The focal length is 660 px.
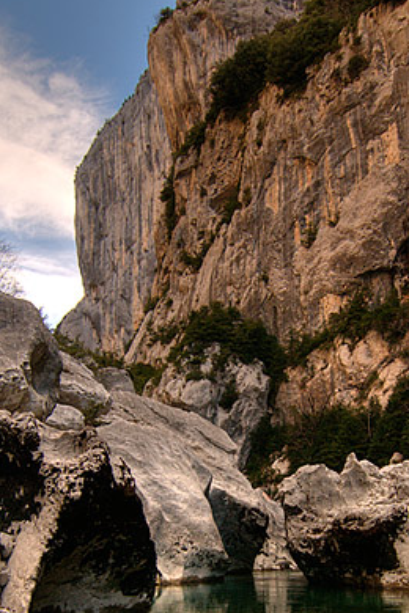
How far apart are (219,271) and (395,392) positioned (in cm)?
1589

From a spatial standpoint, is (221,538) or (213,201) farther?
(213,201)

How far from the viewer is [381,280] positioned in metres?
31.7

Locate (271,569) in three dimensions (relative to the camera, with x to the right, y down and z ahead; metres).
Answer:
(1.94, 7.60, 18.08)

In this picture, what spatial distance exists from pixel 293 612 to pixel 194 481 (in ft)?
21.0

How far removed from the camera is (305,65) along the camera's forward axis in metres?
38.9

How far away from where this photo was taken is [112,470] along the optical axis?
700 centimetres

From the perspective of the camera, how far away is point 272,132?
3992 cm

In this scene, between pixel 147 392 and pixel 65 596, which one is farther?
pixel 147 392

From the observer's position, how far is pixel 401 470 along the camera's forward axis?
516 inches

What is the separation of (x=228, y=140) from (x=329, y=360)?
727 inches

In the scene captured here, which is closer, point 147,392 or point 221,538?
point 221,538

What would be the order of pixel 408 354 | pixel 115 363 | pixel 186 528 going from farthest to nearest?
pixel 115 363
pixel 408 354
pixel 186 528

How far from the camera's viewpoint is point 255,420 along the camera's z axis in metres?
34.8

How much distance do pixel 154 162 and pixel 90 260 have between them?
608 inches

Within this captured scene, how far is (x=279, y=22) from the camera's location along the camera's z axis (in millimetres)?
45904

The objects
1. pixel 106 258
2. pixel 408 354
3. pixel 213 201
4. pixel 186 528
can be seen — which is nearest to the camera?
pixel 186 528

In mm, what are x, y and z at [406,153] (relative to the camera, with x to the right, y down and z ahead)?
(9081, -6540, 31624)

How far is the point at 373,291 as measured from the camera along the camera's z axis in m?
31.8

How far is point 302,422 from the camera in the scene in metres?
32.7

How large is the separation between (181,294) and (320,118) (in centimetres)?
1419

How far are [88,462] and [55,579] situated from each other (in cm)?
140

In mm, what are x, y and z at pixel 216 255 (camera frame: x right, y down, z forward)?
(764, -2786, 41871)
